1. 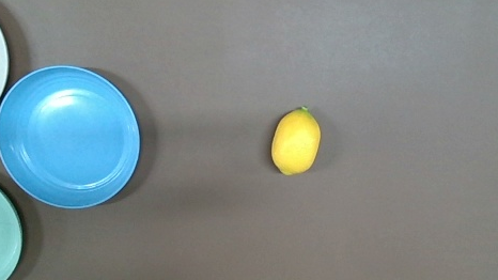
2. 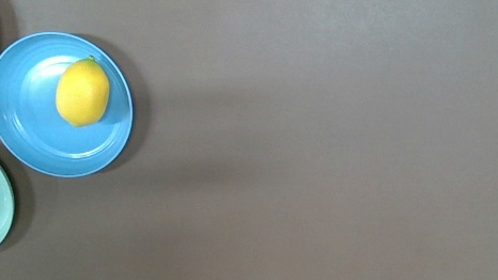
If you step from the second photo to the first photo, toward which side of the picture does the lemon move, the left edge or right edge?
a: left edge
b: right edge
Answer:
b
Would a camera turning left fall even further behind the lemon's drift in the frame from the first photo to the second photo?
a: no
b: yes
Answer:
a
